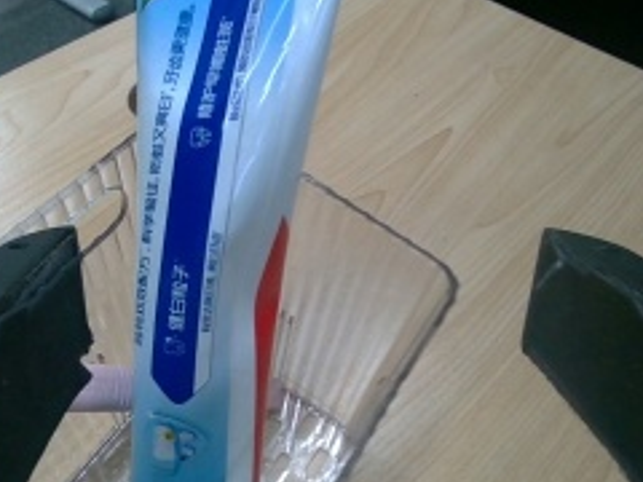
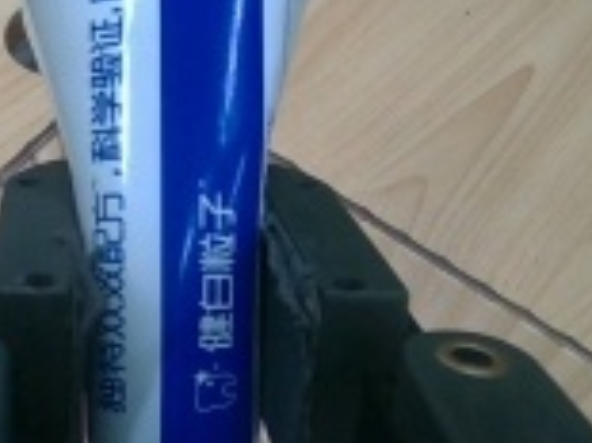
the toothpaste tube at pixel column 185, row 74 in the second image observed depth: 8.8 cm.
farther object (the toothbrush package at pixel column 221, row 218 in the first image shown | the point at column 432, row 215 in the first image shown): The point at column 432, row 215 in the first image shown.
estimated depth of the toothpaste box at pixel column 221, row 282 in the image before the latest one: 13.1 cm.
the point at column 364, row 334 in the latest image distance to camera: 8.4 cm.
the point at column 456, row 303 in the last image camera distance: 24.9 cm.
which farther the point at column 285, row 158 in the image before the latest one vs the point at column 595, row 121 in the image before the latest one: The point at column 595, row 121 in the image before the latest one.
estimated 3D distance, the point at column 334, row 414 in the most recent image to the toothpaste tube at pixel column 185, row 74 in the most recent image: 3.8 cm.
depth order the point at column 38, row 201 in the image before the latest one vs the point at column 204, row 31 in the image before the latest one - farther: The point at column 38, row 201 in the image before the latest one.
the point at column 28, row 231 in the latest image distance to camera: 8.8 cm.
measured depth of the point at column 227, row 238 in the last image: 9.0 cm.
